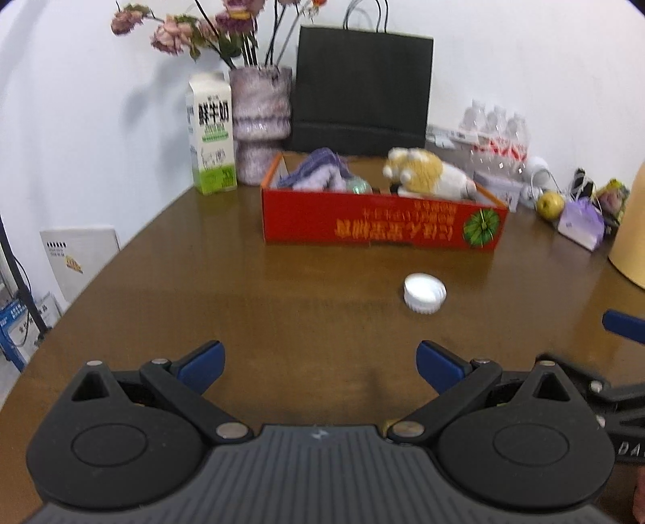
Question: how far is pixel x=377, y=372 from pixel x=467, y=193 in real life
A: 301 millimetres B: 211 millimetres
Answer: A

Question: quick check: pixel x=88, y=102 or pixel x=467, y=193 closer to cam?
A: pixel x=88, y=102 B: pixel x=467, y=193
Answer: B

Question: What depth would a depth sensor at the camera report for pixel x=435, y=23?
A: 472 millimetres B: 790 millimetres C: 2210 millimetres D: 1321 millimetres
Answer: A

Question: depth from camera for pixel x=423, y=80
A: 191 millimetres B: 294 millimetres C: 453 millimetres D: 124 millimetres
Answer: C

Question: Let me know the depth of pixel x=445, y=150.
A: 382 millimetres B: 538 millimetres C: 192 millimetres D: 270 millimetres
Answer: B

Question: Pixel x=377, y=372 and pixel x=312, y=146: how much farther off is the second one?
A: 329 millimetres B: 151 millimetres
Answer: A

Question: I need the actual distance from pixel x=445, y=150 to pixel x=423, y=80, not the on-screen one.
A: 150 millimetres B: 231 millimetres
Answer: A

